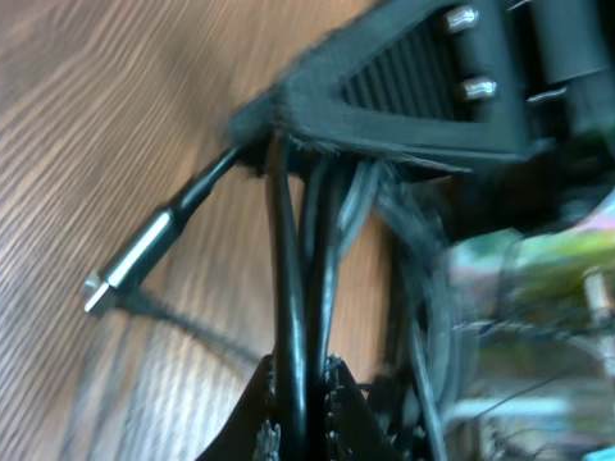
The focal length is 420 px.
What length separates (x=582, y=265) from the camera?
1.33 meters

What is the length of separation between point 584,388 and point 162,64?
1372mm

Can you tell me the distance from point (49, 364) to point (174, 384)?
5.6 centimetres

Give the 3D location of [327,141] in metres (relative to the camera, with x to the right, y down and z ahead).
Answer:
(0.005, -0.023, 0.106)

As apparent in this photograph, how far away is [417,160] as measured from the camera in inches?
4.82

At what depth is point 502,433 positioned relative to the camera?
1.28 metres

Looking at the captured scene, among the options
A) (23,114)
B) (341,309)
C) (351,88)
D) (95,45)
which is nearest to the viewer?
(351,88)

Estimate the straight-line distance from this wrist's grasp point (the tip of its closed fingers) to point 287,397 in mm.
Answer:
21

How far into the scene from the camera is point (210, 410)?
0.683 feet

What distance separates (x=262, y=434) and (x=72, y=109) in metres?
0.19

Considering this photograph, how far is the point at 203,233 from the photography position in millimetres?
234

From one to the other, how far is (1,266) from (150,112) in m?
0.11

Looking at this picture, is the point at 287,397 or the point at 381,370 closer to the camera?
the point at 287,397

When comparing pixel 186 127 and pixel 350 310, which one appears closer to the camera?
pixel 186 127

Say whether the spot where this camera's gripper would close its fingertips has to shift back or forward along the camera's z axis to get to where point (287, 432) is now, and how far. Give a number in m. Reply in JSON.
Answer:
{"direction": "back", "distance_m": 0.022}

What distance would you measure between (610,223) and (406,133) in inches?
53.58

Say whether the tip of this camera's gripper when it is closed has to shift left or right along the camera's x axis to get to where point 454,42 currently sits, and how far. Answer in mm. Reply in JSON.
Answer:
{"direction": "right", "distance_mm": 44}

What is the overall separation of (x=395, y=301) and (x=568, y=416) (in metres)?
1.16

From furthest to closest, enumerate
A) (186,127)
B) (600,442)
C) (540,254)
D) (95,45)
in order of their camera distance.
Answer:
1. (540,254)
2. (600,442)
3. (186,127)
4. (95,45)

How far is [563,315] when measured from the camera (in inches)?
49.35

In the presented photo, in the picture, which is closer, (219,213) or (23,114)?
(23,114)

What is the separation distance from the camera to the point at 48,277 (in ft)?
0.56

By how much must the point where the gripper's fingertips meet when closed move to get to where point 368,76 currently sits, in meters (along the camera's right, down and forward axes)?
(0.017, -0.076, 0.018)

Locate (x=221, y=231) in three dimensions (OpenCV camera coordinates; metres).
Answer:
(-0.050, 0.000, 0.244)

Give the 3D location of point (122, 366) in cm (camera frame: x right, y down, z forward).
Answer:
(-8.2, 6.0, 18.3)

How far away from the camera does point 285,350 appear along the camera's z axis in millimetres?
79

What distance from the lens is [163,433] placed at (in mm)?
188
